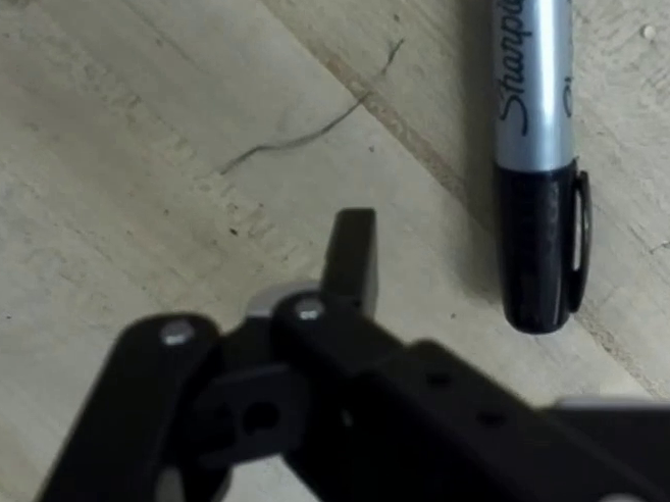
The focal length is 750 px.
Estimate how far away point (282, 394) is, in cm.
11.4
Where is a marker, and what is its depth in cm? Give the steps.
Location: (542, 184)
Edge pixels: (493, 73), (570, 69)
Size in the image = sqrt((570 - 493)**2 + (73 - 69)**2) = 77 px
Physical size ~ 2.0 cm
Depth = focal length * physical size / size in the image = 750 * 2.0 / 77 = 19.5 cm
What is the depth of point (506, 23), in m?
0.191
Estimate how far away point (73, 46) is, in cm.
21.4
